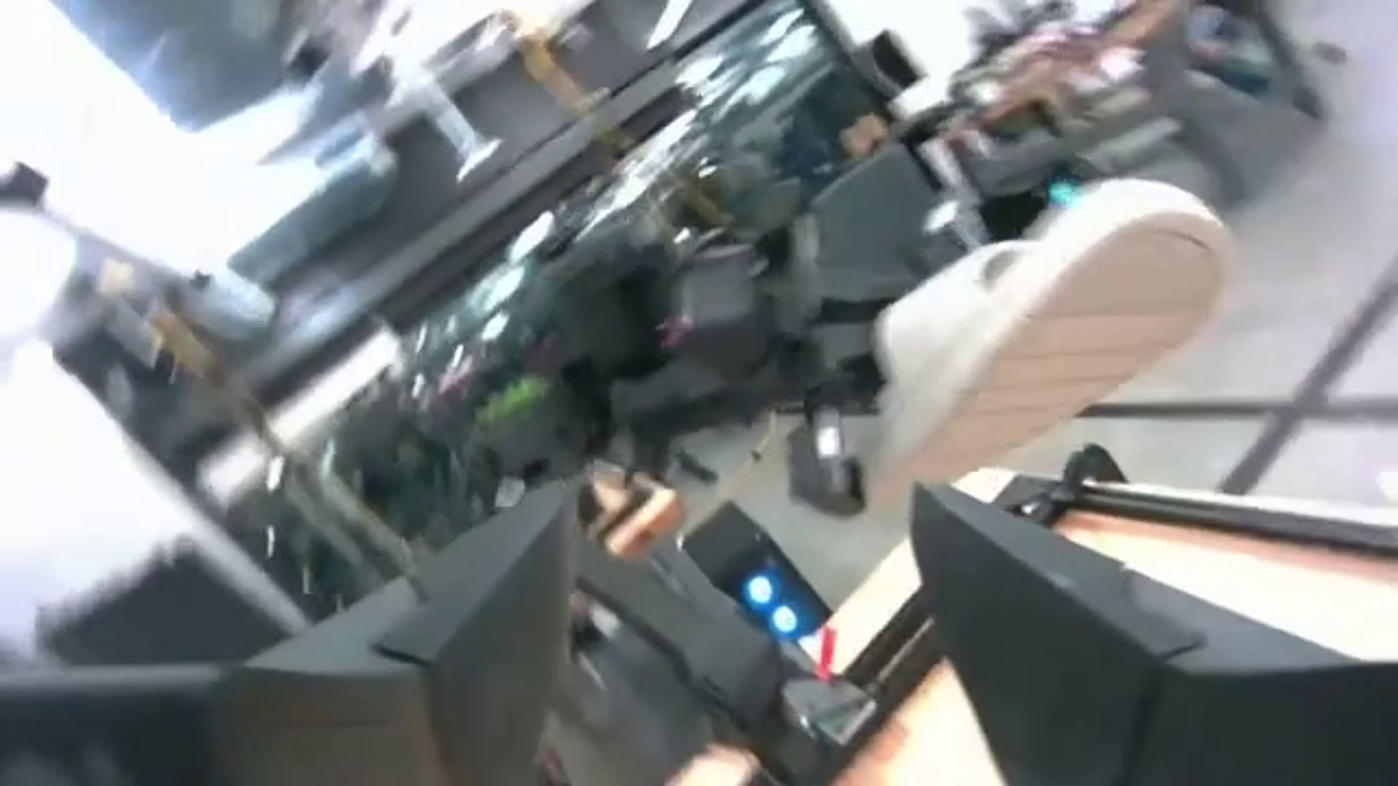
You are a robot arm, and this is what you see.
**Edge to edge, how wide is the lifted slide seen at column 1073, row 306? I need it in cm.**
8.8 cm

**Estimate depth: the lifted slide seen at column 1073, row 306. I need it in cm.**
28.0 cm

